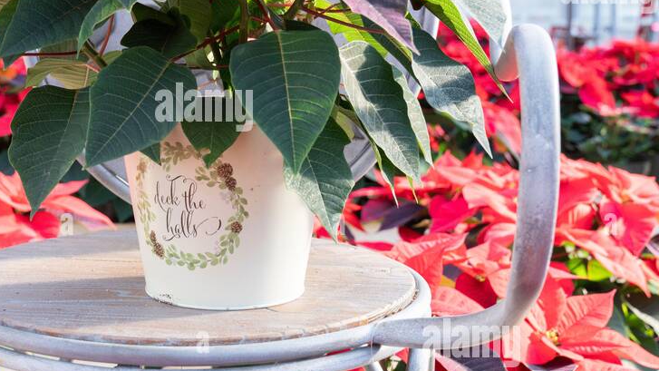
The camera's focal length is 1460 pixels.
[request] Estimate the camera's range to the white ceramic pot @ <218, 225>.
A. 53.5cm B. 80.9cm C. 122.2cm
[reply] C
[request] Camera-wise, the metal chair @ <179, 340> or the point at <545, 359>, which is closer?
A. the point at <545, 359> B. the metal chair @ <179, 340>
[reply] B
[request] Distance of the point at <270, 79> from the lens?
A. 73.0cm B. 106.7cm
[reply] B
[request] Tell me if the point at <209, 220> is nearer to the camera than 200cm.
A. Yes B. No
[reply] A
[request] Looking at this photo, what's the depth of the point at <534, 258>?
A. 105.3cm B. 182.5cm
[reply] A
